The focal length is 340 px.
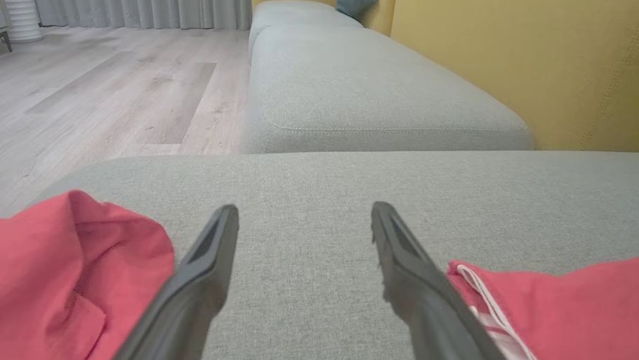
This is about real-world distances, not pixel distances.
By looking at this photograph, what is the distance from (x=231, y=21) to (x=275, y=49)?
2777mm

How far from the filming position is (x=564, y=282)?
8.88 inches

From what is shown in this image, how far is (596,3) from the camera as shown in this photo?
23.57 inches

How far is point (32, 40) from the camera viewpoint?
254.1 centimetres

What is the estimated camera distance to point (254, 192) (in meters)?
0.343

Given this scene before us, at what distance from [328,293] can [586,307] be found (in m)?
0.159

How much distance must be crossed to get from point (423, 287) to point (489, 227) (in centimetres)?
26.8

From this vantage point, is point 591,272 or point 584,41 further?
point 584,41

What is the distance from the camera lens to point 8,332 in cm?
16.1

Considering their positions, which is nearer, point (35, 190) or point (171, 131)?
point (35, 190)

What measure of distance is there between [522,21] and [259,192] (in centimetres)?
75.7

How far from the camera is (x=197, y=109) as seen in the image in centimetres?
153.7

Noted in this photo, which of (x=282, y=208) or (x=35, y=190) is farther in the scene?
(x=35, y=190)

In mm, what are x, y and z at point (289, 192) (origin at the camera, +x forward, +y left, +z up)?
(345, 30, -13)

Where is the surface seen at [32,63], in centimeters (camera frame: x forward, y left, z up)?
(203.0, 182.5, 74.7)

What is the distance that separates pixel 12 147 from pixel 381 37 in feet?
4.668

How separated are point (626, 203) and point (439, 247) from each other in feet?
0.776

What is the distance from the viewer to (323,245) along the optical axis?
277mm

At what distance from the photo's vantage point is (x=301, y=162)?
0.414 metres

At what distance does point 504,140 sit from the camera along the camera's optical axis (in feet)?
2.169

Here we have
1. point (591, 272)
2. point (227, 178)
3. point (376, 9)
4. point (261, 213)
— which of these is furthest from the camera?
point (376, 9)

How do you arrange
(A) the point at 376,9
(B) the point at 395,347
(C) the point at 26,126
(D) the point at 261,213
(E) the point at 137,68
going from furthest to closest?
1. (E) the point at 137,68
2. (A) the point at 376,9
3. (C) the point at 26,126
4. (D) the point at 261,213
5. (B) the point at 395,347

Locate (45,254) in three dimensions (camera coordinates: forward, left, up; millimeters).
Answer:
(176, 151, -41)
